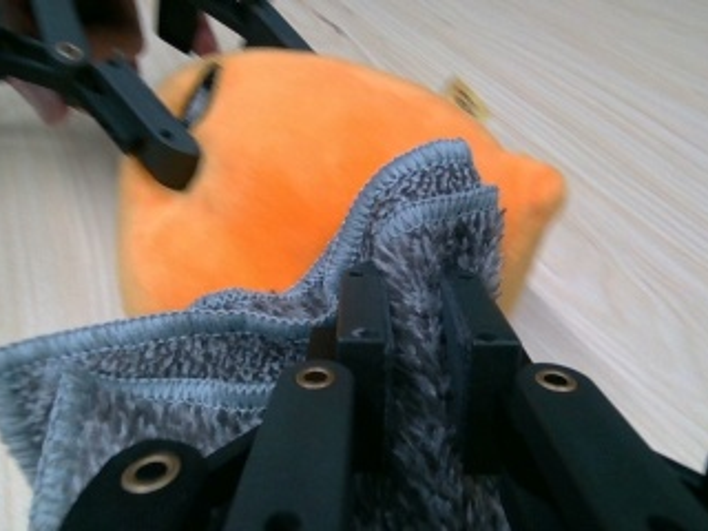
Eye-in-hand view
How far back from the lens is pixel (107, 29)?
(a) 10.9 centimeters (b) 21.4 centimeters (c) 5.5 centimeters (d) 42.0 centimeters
(b)
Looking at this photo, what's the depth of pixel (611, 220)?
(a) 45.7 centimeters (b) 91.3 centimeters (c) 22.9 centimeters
(c)
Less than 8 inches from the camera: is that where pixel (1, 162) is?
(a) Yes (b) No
(b)
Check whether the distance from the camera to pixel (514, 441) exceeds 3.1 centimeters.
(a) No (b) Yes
(b)
